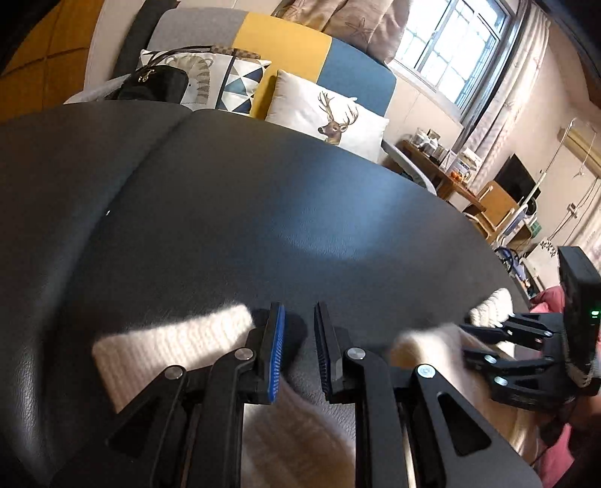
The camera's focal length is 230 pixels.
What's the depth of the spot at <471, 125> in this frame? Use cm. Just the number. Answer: 116.0
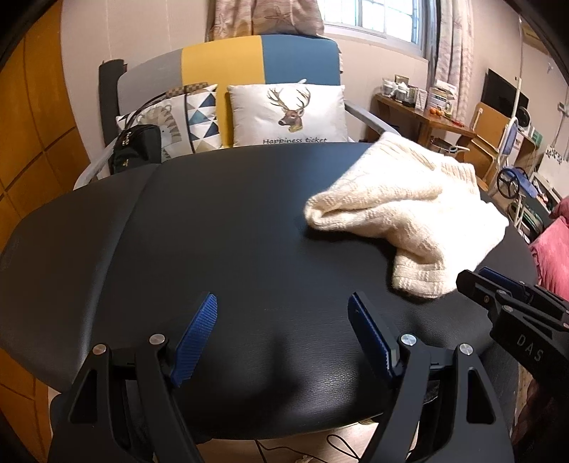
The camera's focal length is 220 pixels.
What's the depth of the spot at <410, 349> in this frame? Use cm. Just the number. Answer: 6.4
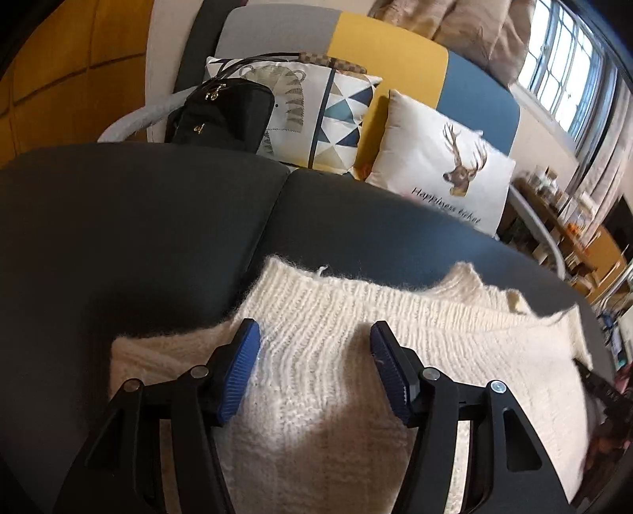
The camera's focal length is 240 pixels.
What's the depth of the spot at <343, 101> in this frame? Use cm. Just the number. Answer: 51.4
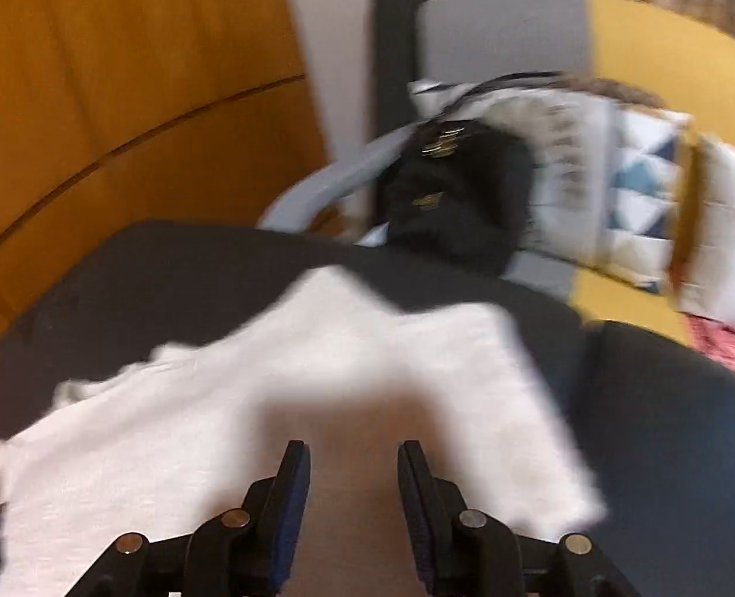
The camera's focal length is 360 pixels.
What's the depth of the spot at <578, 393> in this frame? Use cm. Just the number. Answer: 17.4
